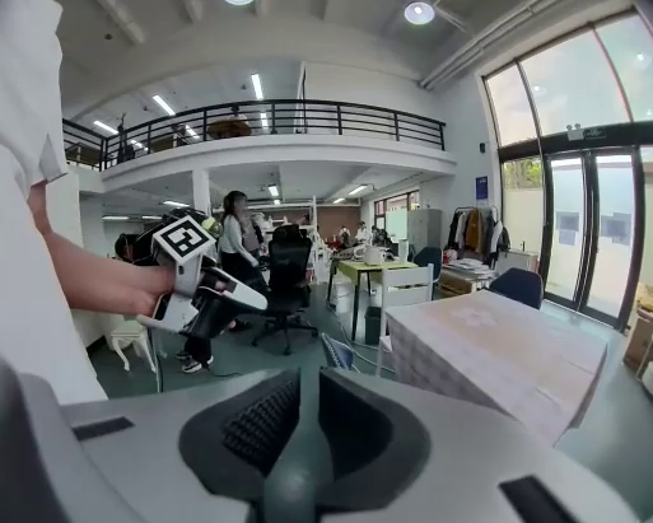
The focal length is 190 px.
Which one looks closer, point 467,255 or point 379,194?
point 467,255

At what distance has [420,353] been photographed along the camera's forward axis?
54.6cm

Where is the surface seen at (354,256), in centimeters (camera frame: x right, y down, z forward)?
(30.2, -5.6, 207.1)

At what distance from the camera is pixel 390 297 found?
1091 mm

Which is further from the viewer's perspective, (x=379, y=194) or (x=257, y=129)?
(x=379, y=194)

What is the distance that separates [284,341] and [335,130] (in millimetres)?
3806

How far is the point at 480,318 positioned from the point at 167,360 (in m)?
2.29

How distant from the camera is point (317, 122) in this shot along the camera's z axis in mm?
3357

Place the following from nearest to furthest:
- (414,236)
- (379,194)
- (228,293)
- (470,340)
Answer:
(228,293), (470,340), (414,236), (379,194)

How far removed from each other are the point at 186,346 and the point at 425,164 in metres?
4.89

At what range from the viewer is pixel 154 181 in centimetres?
298.1

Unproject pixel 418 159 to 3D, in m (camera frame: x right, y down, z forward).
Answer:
(1.890, -2.106, 3.586)

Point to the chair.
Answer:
(339, 350)

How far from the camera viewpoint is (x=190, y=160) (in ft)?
9.16

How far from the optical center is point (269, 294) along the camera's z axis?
1.89m

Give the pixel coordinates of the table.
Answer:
(493,342)

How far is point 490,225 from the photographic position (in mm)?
2806

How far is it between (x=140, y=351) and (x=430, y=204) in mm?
6129

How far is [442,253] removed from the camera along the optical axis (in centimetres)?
226.1
